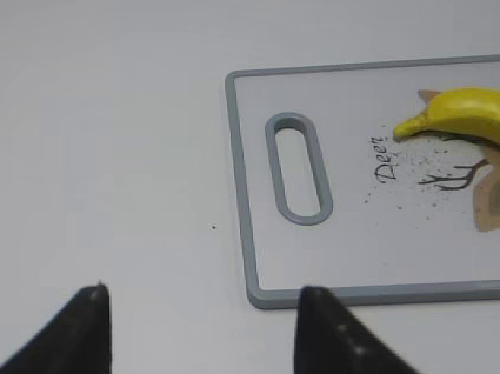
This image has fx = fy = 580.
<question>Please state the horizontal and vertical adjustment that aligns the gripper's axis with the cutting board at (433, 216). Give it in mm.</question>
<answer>Right 164 millimetres; down 95 millimetres.</answer>
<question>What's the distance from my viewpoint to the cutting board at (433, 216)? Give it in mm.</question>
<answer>404 millimetres.</answer>
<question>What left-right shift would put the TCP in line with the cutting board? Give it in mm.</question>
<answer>Right 164 millimetres.</answer>
